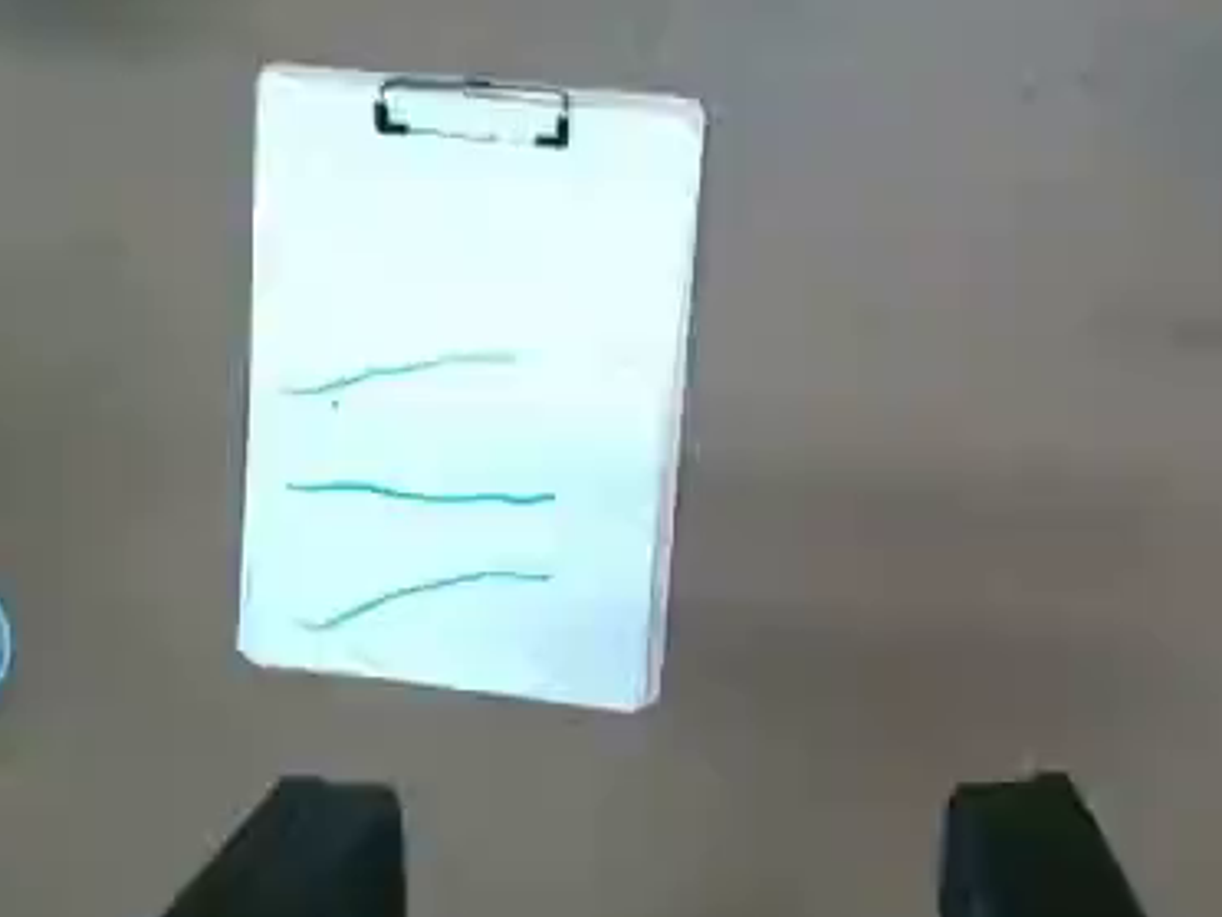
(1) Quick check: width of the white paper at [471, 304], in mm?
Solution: about 220 millimetres
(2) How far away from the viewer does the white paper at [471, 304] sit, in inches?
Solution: about 24.8 inches
